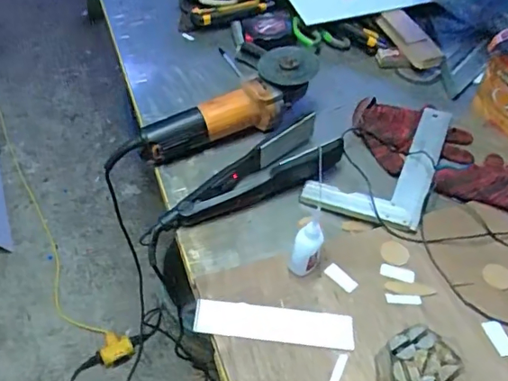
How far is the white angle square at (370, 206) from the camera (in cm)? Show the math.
Edge pixels: (432, 108), (394, 230)
Real size ≈ 18.2 cm
Apparent size = √((432 − 394)² + (230 − 108)²) = 128 px
Focal length ≈ 510 px
Depth = focal length × real size / apparent size = 510 × 18.2 / 128 = 72.5 cm
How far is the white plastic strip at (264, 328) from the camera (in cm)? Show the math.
Edge pixels: (194, 315), (354, 334)
Real size ≈ 18.2 cm
Apparent size = √((354 − 194)² + (334 − 315)²) = 161 px
Depth = focal length × real size / apparent size = 510 × 18.2 / 161 = 57.7 cm
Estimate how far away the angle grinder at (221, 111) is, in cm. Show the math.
Edge pixels: (145, 160), (317, 55)
Real size ≈ 29.8 cm
Apparent size = √((317 − 145)² + (160 − 55)²) = 202 px
Depth = focal length × real size / apparent size = 510 × 29.8 / 202 = 75.2 cm
